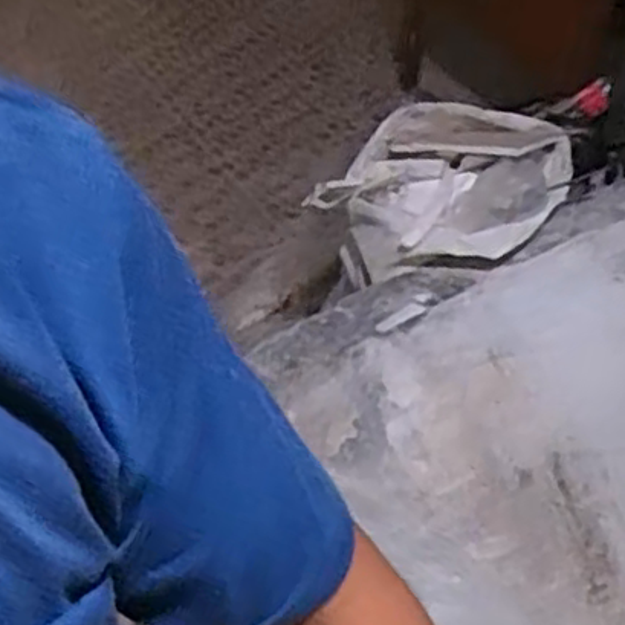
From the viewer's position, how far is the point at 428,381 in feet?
4.343

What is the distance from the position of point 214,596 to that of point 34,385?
0.466 ft

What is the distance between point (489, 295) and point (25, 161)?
1.153m

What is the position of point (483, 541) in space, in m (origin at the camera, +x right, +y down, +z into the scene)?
(0.247, 0.330, 1.352)

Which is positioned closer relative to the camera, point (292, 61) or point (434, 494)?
point (434, 494)

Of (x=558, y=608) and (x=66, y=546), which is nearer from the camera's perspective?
(x=66, y=546)

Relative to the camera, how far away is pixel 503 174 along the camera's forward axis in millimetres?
1387

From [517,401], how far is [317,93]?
4.396ft

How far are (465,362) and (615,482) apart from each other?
31.3cm

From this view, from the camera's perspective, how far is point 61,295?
26.6cm

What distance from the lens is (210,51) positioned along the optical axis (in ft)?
8.548

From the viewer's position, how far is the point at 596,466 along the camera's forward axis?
140.8 cm

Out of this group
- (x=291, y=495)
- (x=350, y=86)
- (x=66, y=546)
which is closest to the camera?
(x=66, y=546)

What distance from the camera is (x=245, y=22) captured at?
261.9 centimetres

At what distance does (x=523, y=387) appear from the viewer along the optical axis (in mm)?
1374

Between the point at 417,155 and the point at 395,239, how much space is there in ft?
0.471

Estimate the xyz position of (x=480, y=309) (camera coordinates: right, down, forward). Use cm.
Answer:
(24.3, -0.4, 136.8)

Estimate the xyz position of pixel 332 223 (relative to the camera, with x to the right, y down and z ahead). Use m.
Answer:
(0.045, -0.197, 2.121)

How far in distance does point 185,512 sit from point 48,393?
90 millimetres

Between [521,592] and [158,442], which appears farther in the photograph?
[521,592]

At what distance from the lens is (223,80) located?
253.7 cm

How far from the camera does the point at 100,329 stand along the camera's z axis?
278 mm

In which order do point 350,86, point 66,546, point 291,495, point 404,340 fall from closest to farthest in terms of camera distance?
point 66,546 → point 291,495 → point 404,340 → point 350,86
